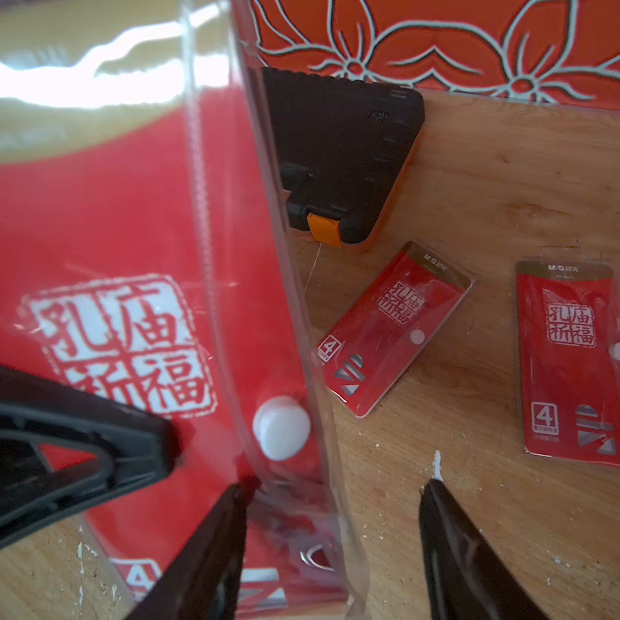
distance from camera to the white snap - 86 mm
the white snap measured width - 14 mm
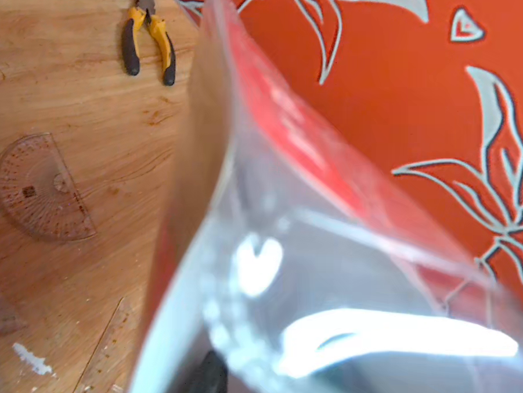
distance from camera to the protractor - 313 mm
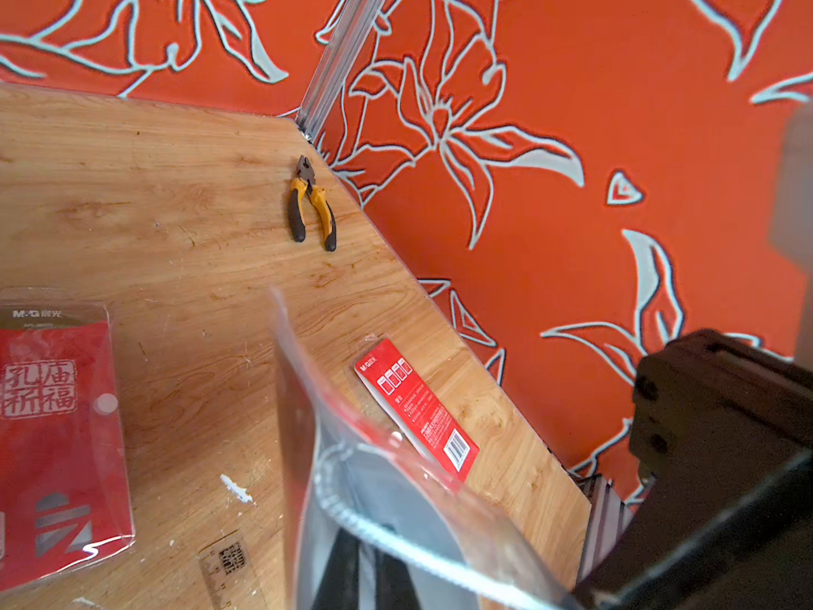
distance from camera to the loose red card - 409 mm
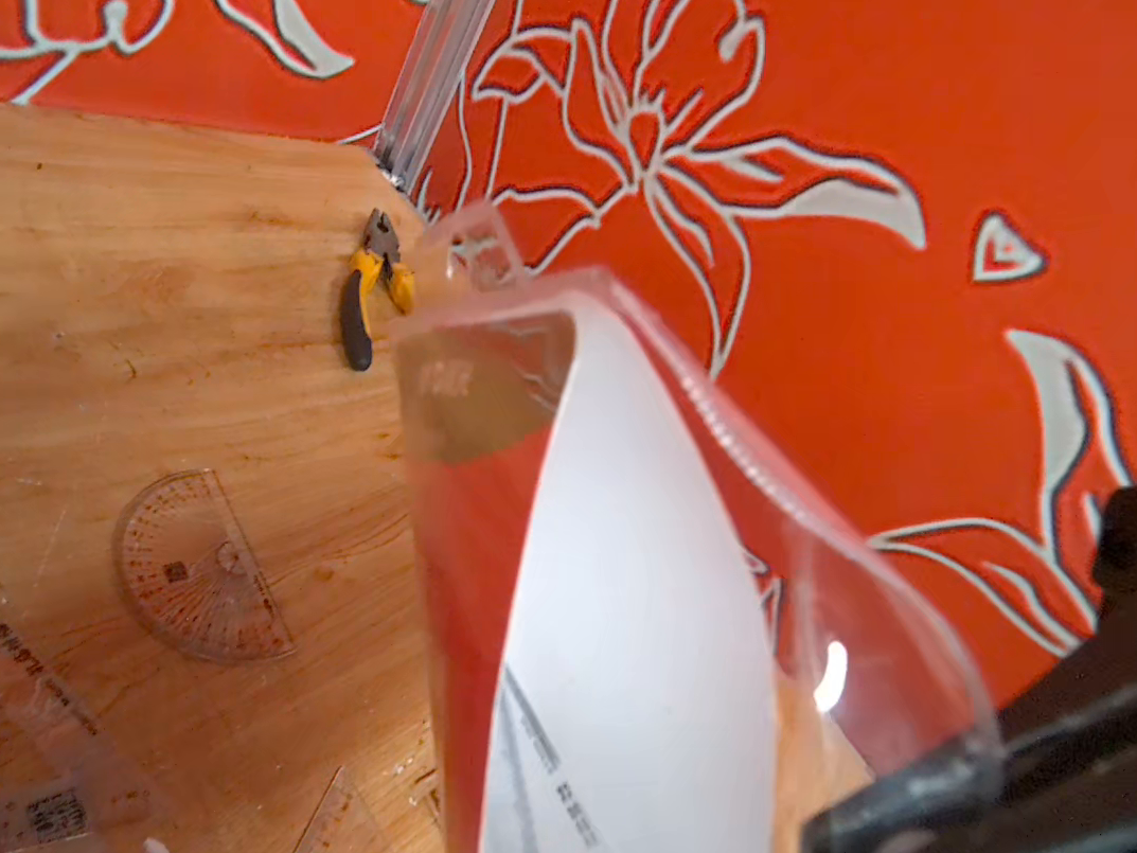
distance from camera to the protractor - 314 mm
